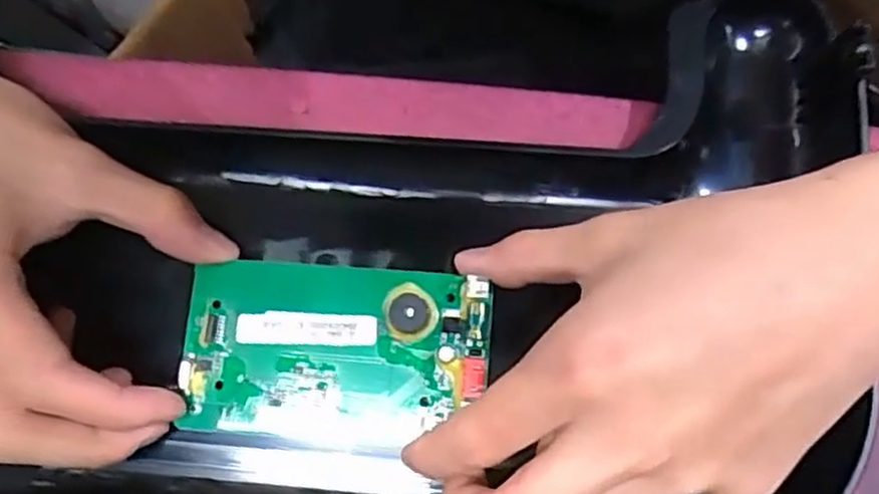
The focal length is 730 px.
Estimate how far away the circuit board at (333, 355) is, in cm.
25.2
